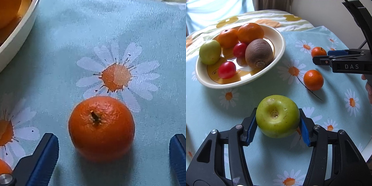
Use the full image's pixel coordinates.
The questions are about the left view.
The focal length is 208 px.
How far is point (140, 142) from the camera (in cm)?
12.7
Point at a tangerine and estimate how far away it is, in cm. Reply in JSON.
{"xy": [101, 128], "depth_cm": 10.5}
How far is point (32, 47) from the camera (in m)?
0.175
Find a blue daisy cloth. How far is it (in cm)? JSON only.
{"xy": [179, 44], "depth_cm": 16.0}
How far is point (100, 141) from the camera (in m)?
0.104
